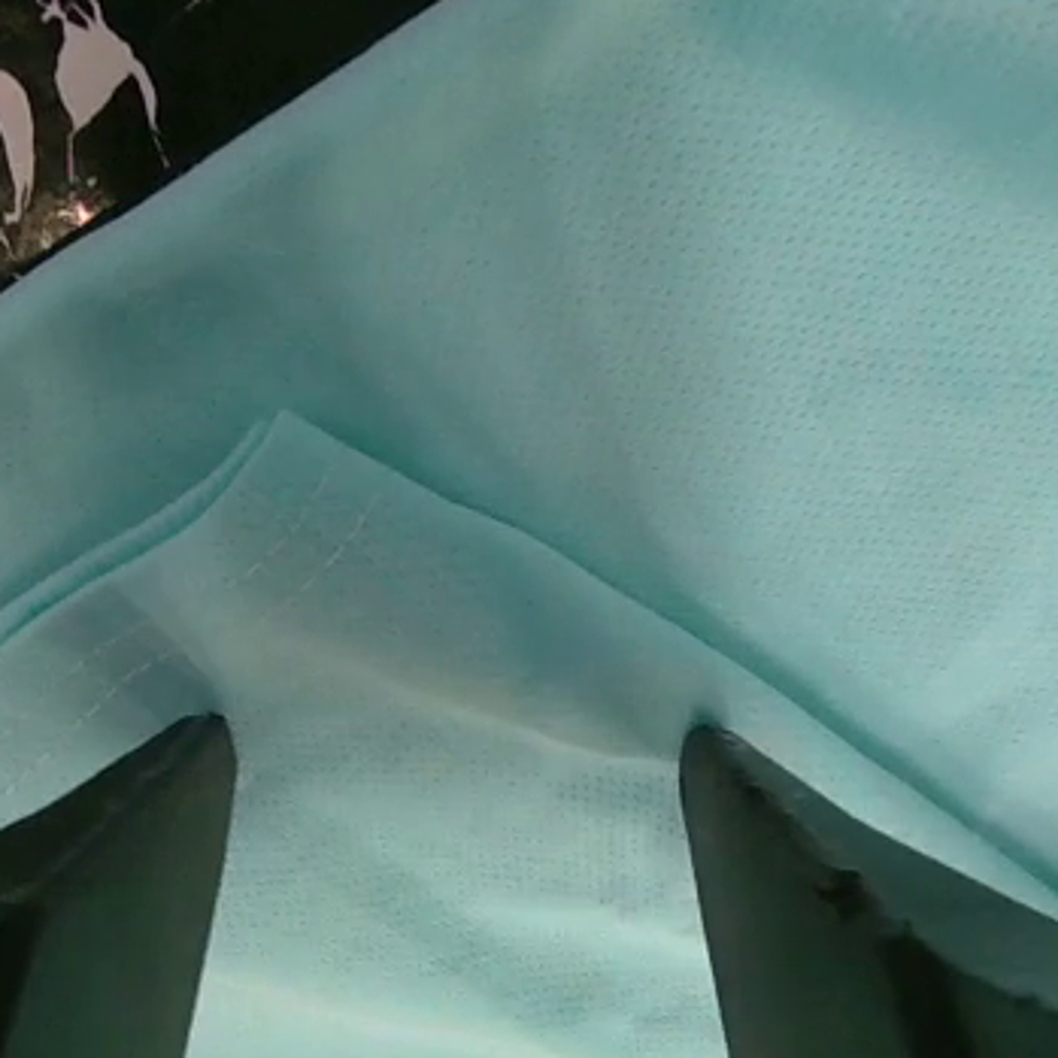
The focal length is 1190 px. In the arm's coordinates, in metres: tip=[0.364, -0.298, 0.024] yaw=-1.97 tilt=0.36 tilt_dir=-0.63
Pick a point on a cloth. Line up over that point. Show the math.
Cloth: pixel (847, 316)
Where the gripper would land: (450, 703)
Offset right in the image ≈ 0.044 m
Offset up in the image ≈ 0.052 m
Image right, in the arm's axes = (cos(yaw), sin(yaw)) = (cos(-1.97), sin(-1.97)) = (-0.389, -0.921)
Image up, in the arm's axes = (-sin(yaw), cos(yaw)) = (0.921, -0.389)
Move = offset right × image right + offset up × image up = 0.044 × (-0.389, -0.921) + 0.052 × (0.921, -0.389) = (0.031, -0.061) m
New position = tip + move = (0.364, -0.298) + (0.031, -0.061) = (0.395, -0.359) m
Distance to move = √(0.031² + (-0.061)²) = 0.068 m
Lined up to begin with (within 0.02 m)? 0.068 ≥ 0.02, so no
